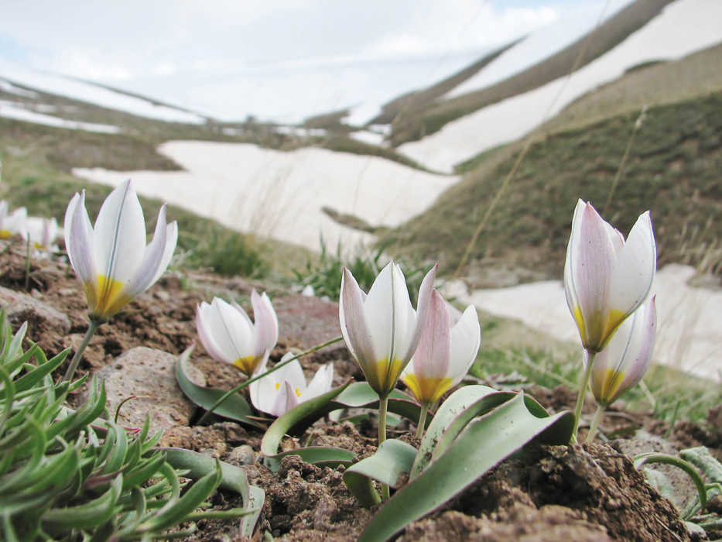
Question: gripper aperture needed for the tulip petal at pixel (119, 234), in millimeters? A rough figure will do. Format: JSON
Answer: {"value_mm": 17}

Question: Depth of the tulip petal at pixel (119, 234) from the viewer, in millimeters? A rough figure will do. Format: JSON
Answer: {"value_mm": 283}

Question: Looking at the open flower at pixel (606, 274), how wide is it, in millimeters? A rough figure will do. Format: JSON
Answer: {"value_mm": 26}

Question: gripper aperture needed for the stone at pixel (148, 389), in millimeters? A rough figure will do. Format: JSON
Answer: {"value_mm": 40}

